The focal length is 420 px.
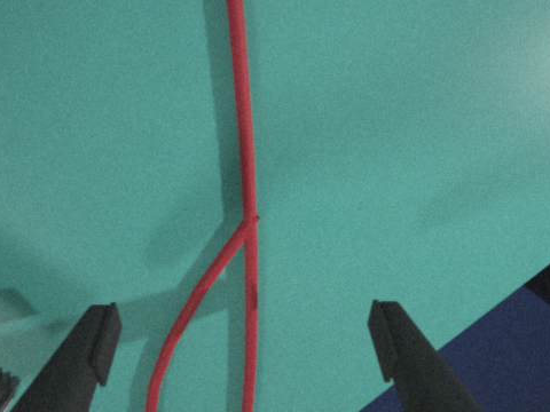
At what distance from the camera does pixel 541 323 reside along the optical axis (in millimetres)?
1333

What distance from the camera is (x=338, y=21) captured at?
0.367 ft

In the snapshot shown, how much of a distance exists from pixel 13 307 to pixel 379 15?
0.447ft

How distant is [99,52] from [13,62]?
21 millimetres

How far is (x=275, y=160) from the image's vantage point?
0.123 m

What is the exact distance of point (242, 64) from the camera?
0.107 metres

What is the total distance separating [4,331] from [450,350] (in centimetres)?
139.3

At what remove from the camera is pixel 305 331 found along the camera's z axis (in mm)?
149

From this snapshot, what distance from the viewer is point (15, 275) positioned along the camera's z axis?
122mm

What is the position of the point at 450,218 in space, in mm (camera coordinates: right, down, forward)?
(58, 4, 142)

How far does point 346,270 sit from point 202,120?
2.70 inches

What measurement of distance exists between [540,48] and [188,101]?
0.333ft

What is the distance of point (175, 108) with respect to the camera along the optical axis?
0.369 ft

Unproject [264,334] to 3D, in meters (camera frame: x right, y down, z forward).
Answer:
(-0.004, 0.045, 0.146)

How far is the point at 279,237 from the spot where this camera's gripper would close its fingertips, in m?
0.027

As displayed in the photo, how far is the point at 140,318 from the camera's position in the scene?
13.5 cm

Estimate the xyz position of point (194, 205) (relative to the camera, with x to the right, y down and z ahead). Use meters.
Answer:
(-0.024, 0.000, 0.124)

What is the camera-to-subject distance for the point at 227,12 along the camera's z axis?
10.4cm
